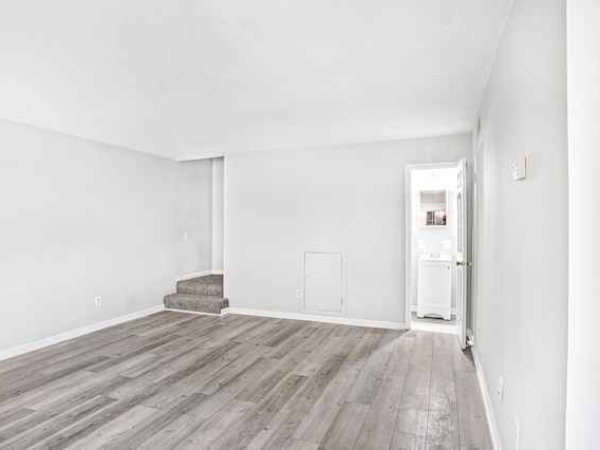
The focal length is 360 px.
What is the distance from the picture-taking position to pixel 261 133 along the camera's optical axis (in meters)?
4.36

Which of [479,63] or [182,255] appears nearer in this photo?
[479,63]

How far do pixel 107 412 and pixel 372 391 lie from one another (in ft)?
6.65

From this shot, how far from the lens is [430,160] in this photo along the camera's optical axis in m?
4.56

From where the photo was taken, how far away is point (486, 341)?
2782 mm

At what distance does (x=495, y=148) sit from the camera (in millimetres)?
2325

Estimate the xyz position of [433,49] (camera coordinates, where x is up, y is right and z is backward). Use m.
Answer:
(1.11, 0.84, -2.28)

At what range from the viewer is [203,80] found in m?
2.73

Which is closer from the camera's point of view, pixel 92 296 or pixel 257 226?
pixel 92 296

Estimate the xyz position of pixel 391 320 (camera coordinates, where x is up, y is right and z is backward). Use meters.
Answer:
(-1.25, 1.19, -4.72)

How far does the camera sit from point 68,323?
4.26m

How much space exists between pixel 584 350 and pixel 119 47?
2.64m

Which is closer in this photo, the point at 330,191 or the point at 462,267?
the point at 462,267

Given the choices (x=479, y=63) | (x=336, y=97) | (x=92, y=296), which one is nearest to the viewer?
(x=479, y=63)

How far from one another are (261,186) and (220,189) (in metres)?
1.72

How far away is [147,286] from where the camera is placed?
541 centimetres

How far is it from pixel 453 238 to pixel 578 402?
4.98 metres

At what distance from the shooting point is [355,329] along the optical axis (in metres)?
4.71

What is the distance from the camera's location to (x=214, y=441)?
2267mm

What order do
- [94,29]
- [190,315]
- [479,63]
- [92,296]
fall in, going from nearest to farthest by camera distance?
[94,29], [479,63], [92,296], [190,315]

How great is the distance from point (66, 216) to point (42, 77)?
6.79 ft

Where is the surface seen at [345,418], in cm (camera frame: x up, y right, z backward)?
(-136, 32, -253)

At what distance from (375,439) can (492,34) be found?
2553 mm
